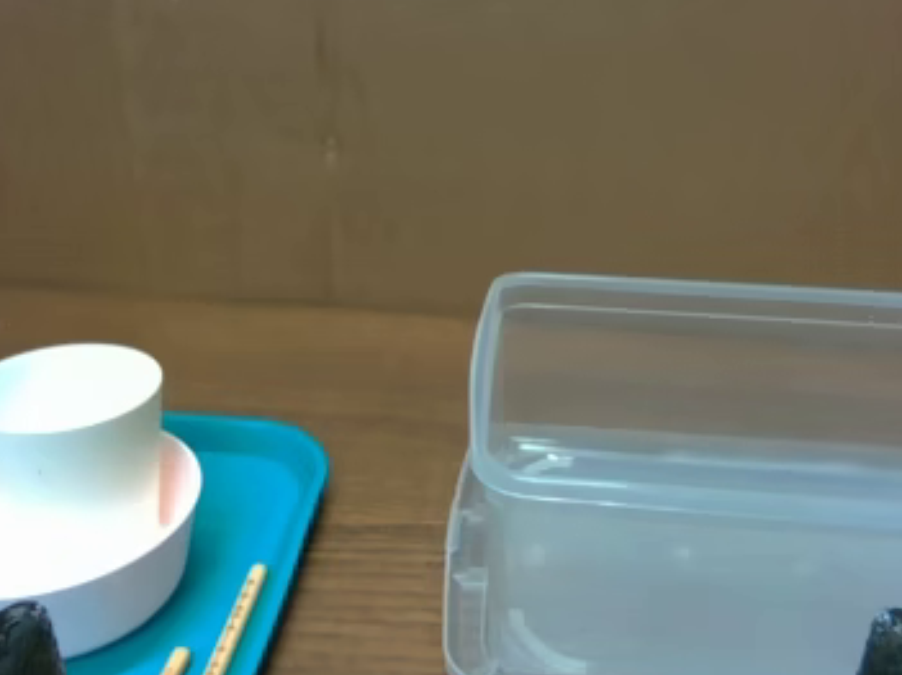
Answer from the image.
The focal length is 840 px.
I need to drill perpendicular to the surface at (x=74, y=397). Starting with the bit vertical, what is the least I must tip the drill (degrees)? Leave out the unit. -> 28
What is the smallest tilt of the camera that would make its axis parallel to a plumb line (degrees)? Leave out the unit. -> 65
